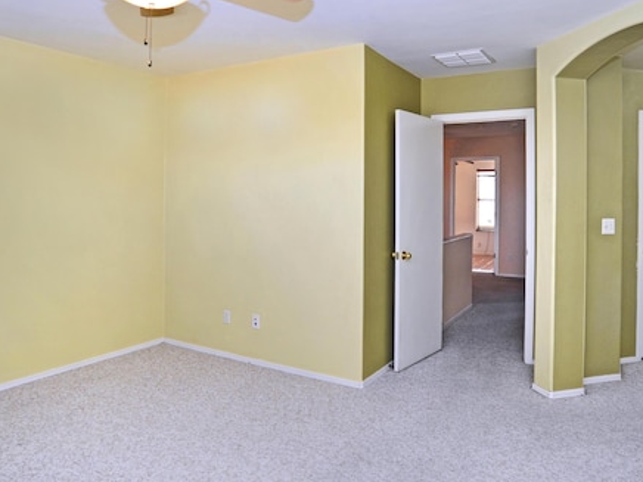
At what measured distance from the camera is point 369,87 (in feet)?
12.0

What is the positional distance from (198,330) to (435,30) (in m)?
3.09

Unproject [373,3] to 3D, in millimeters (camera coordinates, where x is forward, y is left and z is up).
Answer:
(2800, -288, 1314)

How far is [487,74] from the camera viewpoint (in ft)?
14.1

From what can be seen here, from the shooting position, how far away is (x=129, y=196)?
4.38 meters

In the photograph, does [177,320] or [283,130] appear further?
[177,320]

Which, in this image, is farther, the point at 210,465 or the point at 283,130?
the point at 283,130

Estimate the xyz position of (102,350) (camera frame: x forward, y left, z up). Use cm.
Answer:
(421, 181, -90)

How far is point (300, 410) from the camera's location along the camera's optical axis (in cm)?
325

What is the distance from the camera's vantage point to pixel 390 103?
3.96m

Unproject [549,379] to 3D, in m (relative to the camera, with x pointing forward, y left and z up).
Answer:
(3.47, -1.53, -0.93)

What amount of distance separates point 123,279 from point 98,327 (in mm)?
447

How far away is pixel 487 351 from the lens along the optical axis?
4572 mm

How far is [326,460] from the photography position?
2.62 metres

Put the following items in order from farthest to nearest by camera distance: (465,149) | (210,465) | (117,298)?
(465,149)
(117,298)
(210,465)

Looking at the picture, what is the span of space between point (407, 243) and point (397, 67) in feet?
4.69

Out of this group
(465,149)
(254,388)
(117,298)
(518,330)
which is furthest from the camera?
(465,149)

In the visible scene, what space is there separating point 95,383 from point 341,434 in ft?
6.22

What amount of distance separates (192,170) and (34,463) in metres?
2.63

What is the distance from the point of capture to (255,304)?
13.7 ft

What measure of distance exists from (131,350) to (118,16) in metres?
2.73

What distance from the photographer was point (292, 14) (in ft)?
9.76

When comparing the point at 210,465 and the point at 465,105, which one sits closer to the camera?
the point at 210,465
